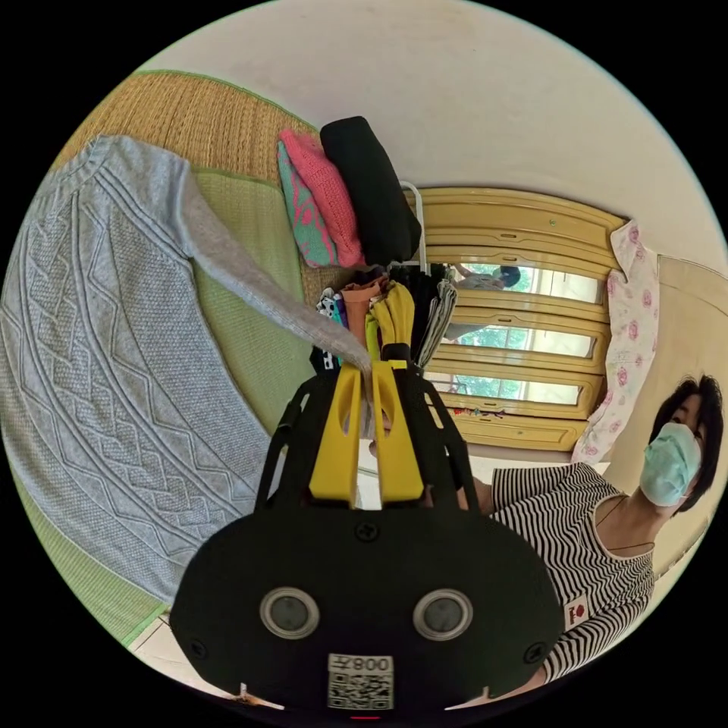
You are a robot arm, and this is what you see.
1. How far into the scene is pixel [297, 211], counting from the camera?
39.8 cm
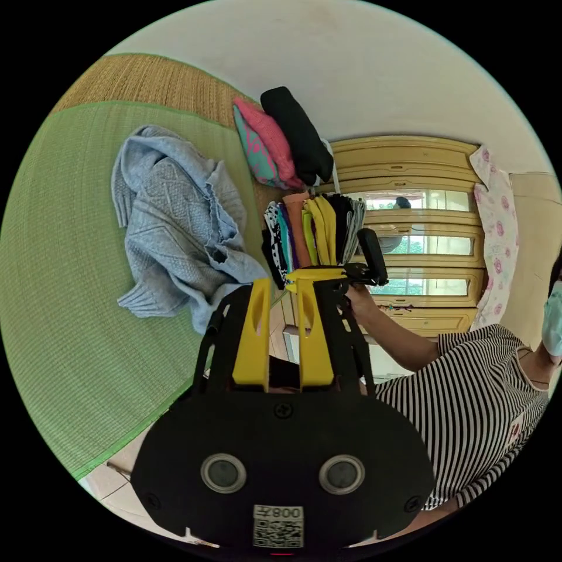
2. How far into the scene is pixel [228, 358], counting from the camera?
6.9 cm
